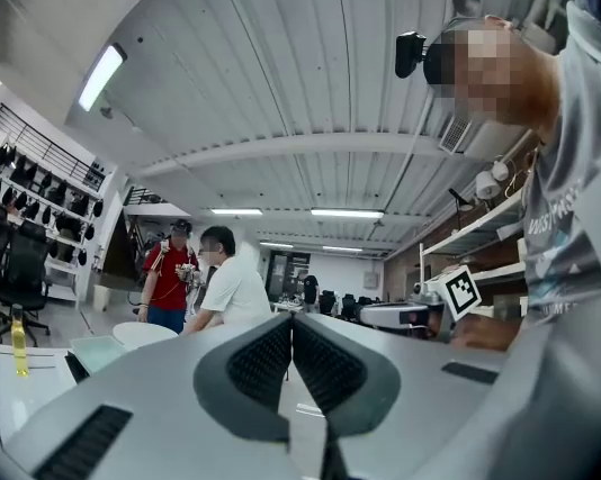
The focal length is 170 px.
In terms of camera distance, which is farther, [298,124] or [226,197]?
[226,197]

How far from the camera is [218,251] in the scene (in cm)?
111.3

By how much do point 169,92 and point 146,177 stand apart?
254.7cm

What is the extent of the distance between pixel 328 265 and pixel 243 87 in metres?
4.80

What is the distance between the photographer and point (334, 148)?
1.76m

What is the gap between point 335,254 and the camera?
5294mm

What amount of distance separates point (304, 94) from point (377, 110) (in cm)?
74.9

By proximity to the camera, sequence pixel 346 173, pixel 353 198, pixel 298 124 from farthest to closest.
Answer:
pixel 353 198, pixel 346 173, pixel 298 124

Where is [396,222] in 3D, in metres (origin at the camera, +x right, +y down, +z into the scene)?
(2.105, -0.380, 3.471)

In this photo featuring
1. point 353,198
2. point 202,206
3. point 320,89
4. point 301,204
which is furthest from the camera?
point 202,206

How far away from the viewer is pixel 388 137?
1.57m

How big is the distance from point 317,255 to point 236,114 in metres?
4.48

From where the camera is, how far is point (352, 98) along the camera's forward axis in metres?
1.31

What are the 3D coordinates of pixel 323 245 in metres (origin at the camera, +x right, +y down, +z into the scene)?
(0.685, 0.169, 5.031)

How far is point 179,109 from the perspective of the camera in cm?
144.8

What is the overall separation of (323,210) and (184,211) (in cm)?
423.8

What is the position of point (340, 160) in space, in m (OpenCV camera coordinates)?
(0.562, -1.099, 2.191)

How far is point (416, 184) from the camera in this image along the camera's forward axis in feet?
7.86

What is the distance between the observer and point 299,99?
4.580 feet

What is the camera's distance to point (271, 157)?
2.31 m

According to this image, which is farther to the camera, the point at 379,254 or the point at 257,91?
the point at 379,254

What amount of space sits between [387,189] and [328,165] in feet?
3.75

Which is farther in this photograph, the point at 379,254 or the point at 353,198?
the point at 379,254
